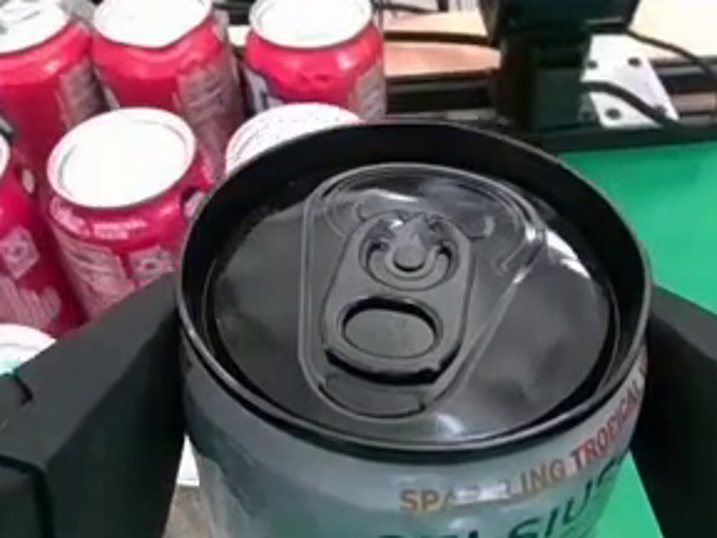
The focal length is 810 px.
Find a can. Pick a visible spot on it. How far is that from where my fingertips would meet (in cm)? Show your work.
Where the fingertips would meet: pixel (407, 310), depth: about 10.9 cm
Can: pixel (414, 272), depth: about 9.2 cm
Forward = object depth - fingertip depth = 9.2 - 10.9 = -1.7 cm
Right of the fingertips: about -0.1 cm
Down from the fingertips: about -0.7 cm
Distance = sqrt(forward^2 + right^2 + down^2) = sqrt((-1.7)^2 + (-0.1)^2 + (-0.7)^2) = 1.8 cm
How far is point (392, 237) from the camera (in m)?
0.10
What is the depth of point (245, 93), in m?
0.38
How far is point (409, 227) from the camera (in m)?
0.10
